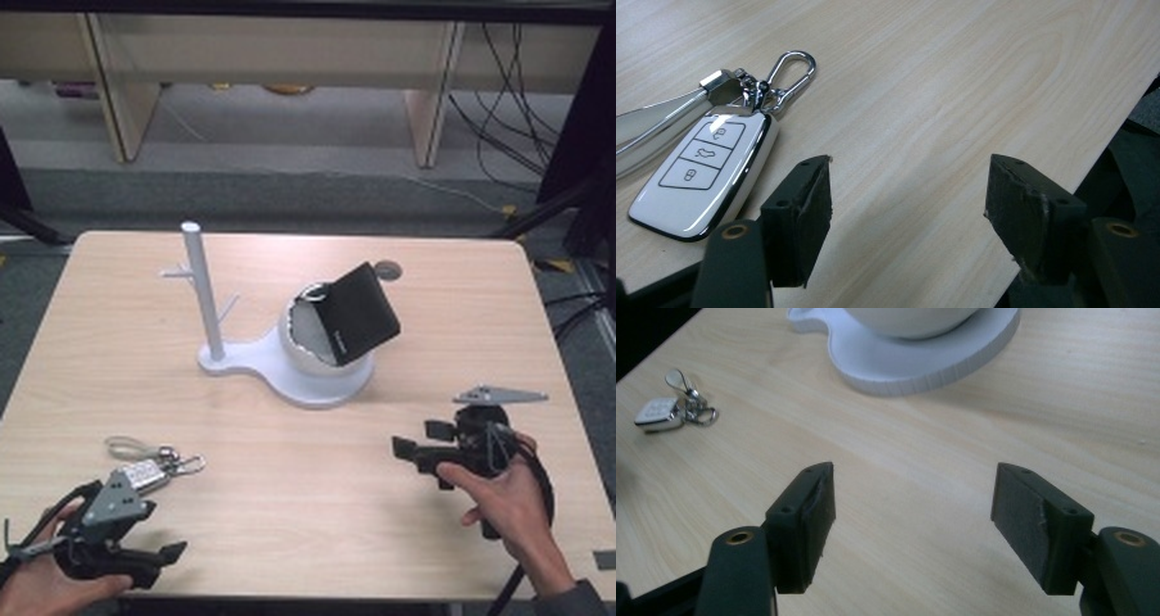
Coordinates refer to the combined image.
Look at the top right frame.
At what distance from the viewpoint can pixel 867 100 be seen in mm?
158

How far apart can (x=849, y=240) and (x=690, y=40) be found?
0.16m

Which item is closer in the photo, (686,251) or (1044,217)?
(1044,217)

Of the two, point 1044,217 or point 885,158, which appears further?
point 885,158

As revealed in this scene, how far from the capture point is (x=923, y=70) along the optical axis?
169 millimetres

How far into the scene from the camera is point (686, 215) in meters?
0.12

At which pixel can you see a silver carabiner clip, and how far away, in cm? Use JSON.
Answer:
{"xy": [790, 72], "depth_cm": 16.3}

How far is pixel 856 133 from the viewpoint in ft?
0.49

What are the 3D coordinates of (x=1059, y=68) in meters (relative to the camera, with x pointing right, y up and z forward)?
(0.108, 0.054, 0.175)

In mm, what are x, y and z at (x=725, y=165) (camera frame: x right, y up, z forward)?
(-73, -5, 124)

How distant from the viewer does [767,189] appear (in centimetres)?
13.5

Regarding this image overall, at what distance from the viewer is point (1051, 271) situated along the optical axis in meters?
0.07

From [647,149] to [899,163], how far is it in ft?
0.40

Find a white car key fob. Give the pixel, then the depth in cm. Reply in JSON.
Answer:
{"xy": [702, 174], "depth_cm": 12.2}

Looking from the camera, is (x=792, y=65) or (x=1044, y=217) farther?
(x=792, y=65)

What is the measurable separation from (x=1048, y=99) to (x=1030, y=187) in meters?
0.12

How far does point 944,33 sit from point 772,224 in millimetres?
163

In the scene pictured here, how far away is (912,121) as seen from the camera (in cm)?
15.4

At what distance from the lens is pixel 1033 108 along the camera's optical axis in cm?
16.2
